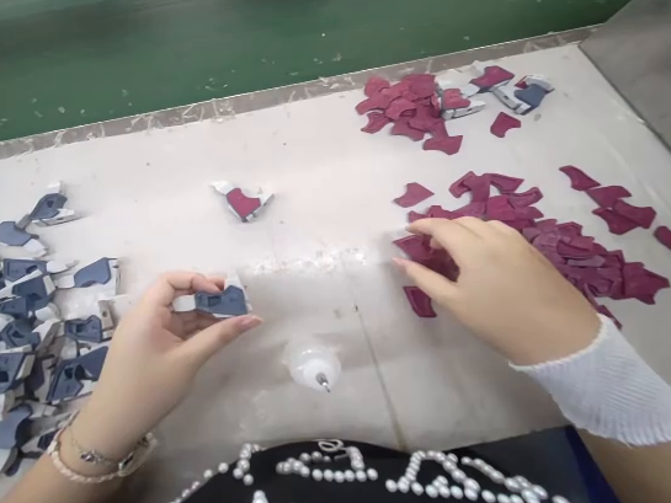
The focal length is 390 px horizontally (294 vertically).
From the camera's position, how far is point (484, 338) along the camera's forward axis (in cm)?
28.1

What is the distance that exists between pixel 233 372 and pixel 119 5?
1.879 ft

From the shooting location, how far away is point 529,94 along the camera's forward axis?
1.293 feet

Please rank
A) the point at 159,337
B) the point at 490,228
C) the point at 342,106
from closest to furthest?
1. the point at 159,337
2. the point at 490,228
3. the point at 342,106

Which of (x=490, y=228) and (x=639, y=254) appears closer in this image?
(x=490, y=228)

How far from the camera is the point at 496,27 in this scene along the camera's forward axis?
427mm

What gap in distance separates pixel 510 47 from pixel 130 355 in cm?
52.9

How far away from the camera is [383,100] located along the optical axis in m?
0.380

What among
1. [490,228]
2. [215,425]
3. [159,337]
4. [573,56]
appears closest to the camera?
[159,337]

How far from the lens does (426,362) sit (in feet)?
1.193

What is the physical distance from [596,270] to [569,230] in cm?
4.5

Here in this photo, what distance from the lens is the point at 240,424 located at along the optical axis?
338mm

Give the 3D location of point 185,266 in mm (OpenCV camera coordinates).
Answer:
(-136, 19, 342)

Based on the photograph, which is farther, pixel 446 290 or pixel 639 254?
pixel 639 254

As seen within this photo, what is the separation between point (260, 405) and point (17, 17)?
0.649 m

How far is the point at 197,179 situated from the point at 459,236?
233mm

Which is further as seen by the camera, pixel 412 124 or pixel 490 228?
pixel 412 124

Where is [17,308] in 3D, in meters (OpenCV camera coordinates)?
(-0.275, 0.070, 0.307)

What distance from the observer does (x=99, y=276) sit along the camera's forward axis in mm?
317

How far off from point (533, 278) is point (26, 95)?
1.751 ft

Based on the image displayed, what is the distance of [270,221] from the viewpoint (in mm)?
357

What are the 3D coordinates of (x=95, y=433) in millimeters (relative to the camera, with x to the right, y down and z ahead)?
(-143, 142, 238)

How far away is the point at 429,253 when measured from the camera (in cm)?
36.6
